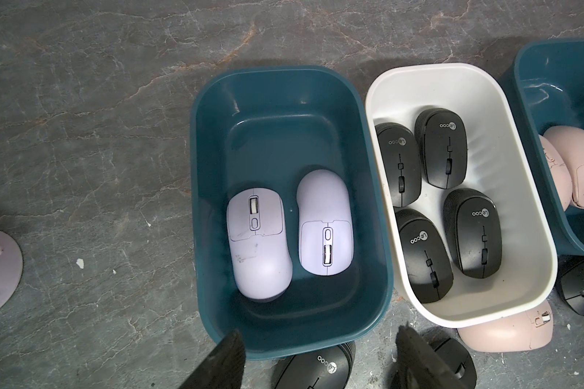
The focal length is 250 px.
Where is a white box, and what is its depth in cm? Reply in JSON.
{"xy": [454, 87], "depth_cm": 29.3}
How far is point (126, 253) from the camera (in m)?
0.256
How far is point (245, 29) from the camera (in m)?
0.321
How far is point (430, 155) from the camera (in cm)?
29.1
